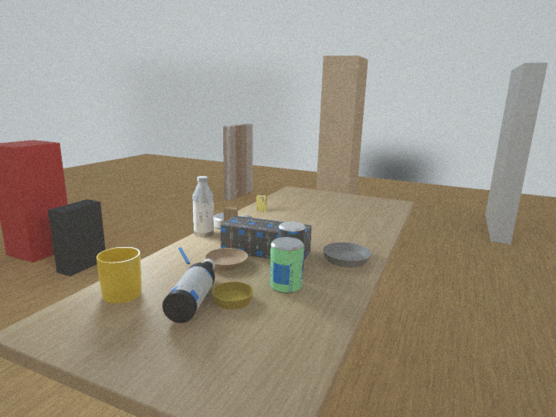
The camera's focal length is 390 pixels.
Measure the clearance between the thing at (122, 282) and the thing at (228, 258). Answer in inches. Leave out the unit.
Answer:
6.7
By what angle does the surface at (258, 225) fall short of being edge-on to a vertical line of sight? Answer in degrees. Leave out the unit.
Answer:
89
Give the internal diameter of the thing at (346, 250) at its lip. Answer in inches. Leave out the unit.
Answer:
5.0
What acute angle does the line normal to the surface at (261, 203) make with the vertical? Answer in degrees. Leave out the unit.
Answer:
90
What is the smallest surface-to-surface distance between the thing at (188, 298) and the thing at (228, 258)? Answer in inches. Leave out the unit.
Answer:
0.9
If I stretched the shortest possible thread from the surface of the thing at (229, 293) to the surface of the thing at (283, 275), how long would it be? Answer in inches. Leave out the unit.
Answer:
2.1
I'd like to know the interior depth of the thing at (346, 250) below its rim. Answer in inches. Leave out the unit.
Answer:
0.8
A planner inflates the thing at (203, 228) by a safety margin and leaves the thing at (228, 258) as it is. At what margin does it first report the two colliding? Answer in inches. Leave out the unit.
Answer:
6.2
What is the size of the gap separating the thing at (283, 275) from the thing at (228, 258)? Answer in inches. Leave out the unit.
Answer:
3.9
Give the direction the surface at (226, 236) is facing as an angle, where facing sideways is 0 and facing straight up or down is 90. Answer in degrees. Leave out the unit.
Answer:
0
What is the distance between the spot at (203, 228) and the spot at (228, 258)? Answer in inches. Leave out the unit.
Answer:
7.6
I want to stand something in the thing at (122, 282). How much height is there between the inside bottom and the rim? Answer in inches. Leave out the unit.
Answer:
3.6
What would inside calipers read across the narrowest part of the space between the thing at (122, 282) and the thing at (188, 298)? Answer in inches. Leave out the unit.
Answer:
3.5
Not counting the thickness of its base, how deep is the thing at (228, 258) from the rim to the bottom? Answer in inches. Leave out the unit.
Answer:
0.7
